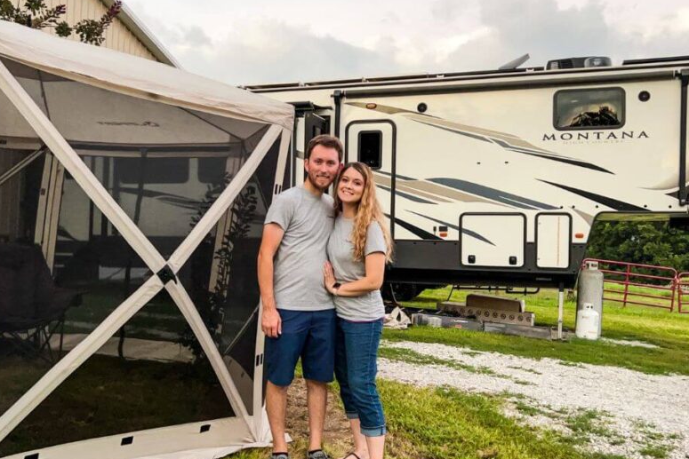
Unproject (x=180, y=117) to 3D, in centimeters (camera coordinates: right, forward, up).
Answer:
(-85, 336, 58)

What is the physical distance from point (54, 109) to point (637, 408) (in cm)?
482

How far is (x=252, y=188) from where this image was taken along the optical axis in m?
3.74

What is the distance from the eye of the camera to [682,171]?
7.41 meters

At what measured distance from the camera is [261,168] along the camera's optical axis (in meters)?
3.79

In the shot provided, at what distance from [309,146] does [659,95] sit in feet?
18.6

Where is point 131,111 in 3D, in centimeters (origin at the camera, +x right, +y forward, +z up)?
(-105, 318, 58)

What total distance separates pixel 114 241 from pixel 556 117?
6042 millimetres

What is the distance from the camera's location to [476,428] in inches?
174

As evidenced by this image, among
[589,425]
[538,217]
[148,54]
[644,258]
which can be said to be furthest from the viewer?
[644,258]

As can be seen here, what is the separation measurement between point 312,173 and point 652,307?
44.4ft

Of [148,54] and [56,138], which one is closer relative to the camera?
[56,138]

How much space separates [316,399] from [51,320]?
1.36 m

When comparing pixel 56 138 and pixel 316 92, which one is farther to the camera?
pixel 316 92

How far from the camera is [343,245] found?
3228mm

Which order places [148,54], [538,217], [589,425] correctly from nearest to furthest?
[589,425] → [538,217] → [148,54]

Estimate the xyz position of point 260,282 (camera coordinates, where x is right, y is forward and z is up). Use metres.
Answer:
(-0.42, 3.21, -0.26)

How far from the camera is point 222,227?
141 inches

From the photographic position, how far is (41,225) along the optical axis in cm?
292

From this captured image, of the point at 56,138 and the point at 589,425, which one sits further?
the point at 589,425

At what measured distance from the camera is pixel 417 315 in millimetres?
9029

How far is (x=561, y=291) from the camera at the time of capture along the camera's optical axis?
8.13m

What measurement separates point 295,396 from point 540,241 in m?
4.09
